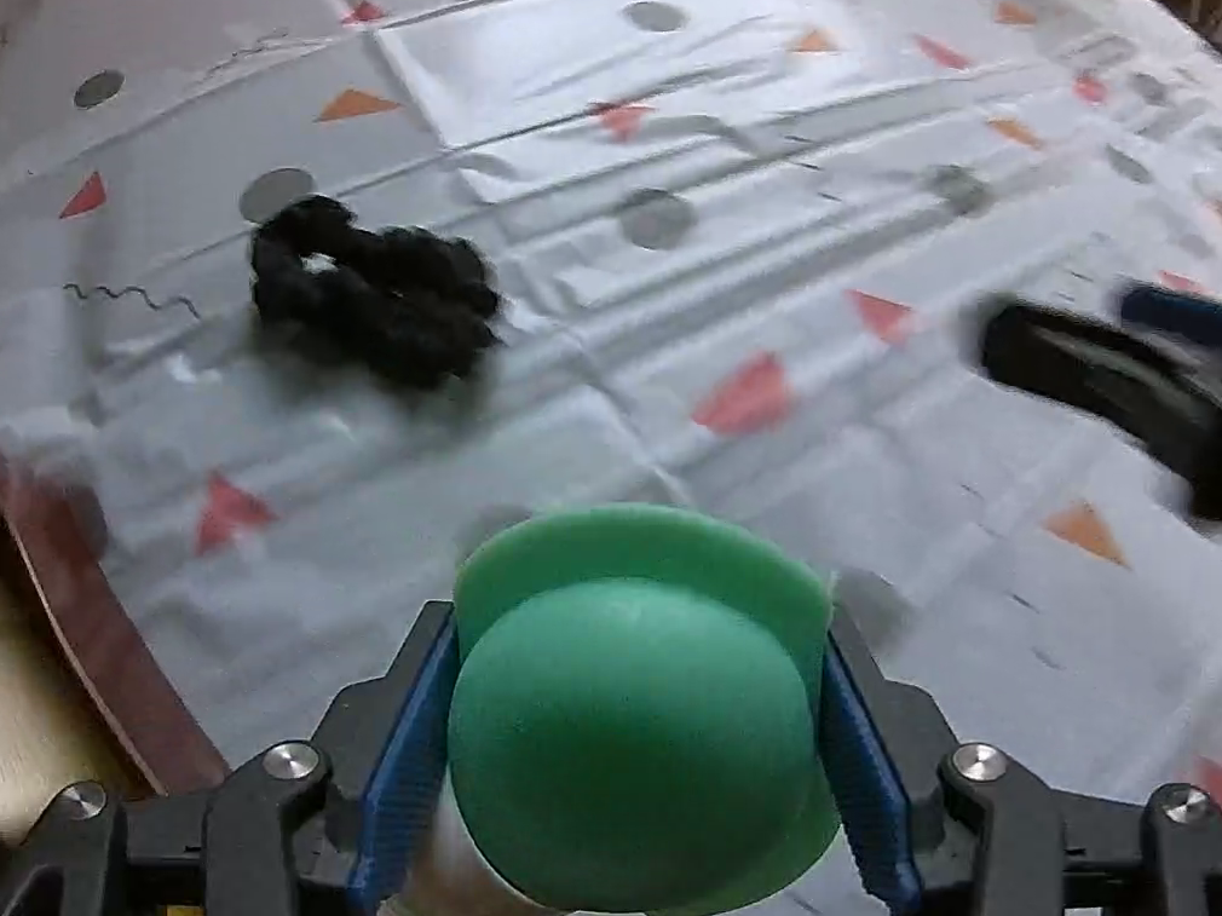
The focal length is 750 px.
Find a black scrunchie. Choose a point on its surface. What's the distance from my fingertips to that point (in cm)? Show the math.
Where the fingertips would meet: at (631, 612), depth: about 13.1 cm
Black scrunchie: at (378, 288), depth: about 21.8 cm
Forward = object depth - fingertip depth = 21.8 - 13.1 = 8.7 cm
Right of the fingertips: about -7.8 cm
Down from the fingertips: about -7.5 cm
Straight-line distance = sqrt(forward^2 + right^2 + down^2) = sqrt(8.7^2 + (-7.8)^2 + (-7.5)^2) = 13.9 cm
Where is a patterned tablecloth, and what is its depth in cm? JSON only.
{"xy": [710, 179], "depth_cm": 27.9}
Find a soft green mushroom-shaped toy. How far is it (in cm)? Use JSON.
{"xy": [638, 724], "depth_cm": 8.3}
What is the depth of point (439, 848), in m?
0.10
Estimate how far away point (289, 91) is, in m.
0.29
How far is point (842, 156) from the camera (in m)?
0.29
